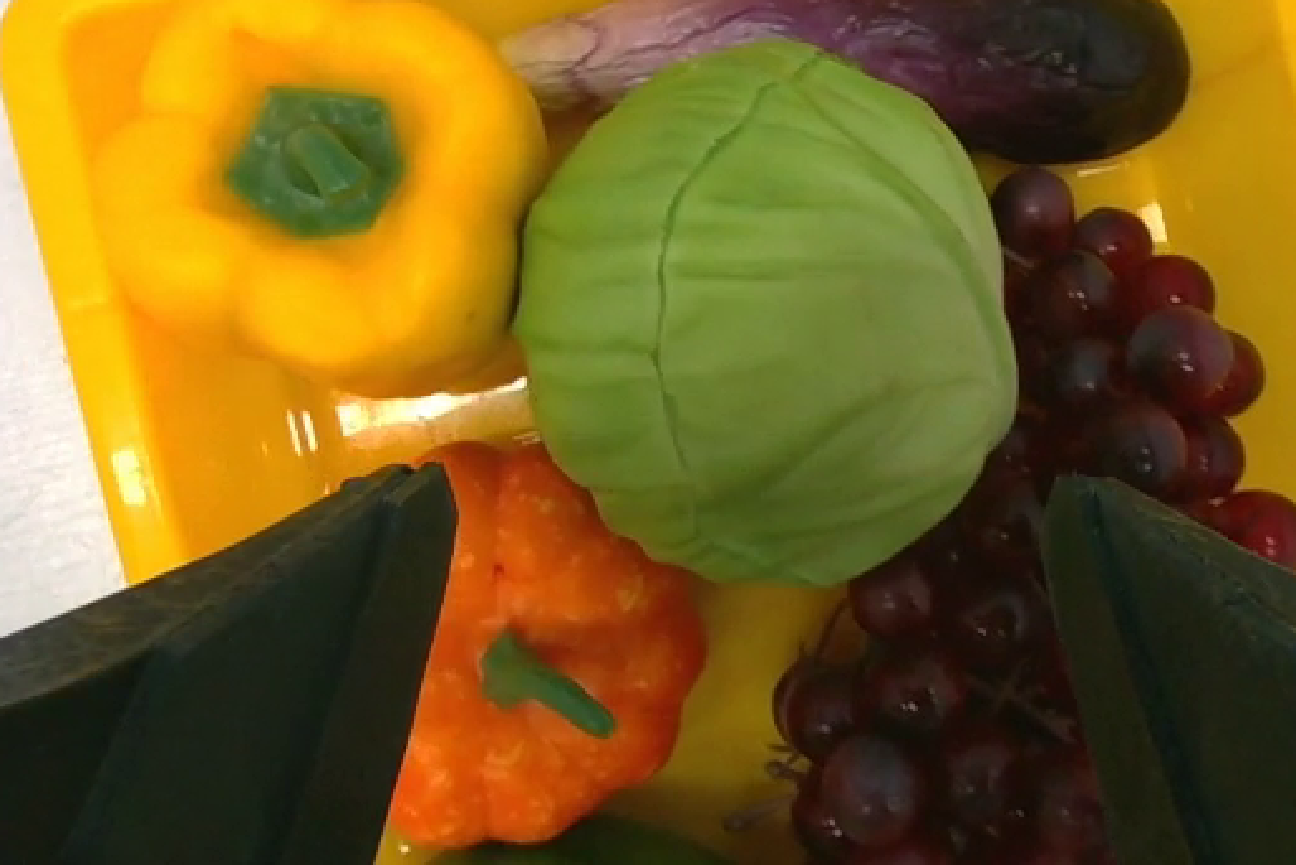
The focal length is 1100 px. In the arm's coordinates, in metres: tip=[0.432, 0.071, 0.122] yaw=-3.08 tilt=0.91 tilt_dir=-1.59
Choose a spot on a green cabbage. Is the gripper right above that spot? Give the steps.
Green cabbage: at (762, 331)
Going straight down, the gripper lands at: (731, 476)
Gap right in the picture ~ 0.004 m
Gap up in the picture ~ 0.023 m
Picture right, in the arm's axes = (cos(yaw), sin(yaw)) = (cos(-3.08), sin(-3.08)) = (-0.998, -0.062)
Picture up, in the arm's axes = (-sin(yaw), cos(yaw)) = (0.062, -0.998)
Move = gap right * picture right + gap up * picture up = 0.004 * (-0.998, -0.062) + 0.023 * (0.062, -0.998) = (-0.003, -0.023) m
Target = tip + move = (0.432, 0.071) + (-0.003, -0.023) = (0.429, 0.048) m
Distance to move = sqrt((-0.003)**2 + (-0.023)**2) = 0.023 m
Lined up (within 0.02 m)? 0.023 >= 0.02, so no
